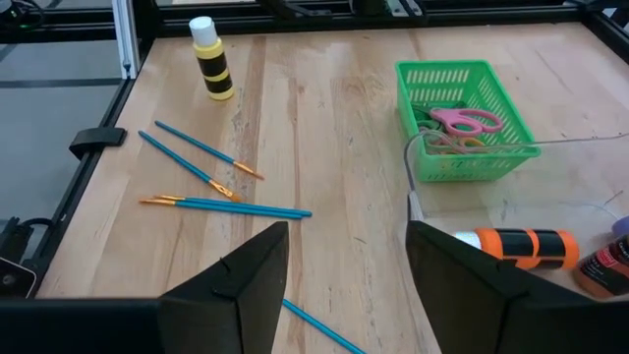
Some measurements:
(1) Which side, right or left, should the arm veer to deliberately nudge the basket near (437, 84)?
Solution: right
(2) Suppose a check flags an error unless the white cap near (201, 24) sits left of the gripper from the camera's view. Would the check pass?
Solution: yes
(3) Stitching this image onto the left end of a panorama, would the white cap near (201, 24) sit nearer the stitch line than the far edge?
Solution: no
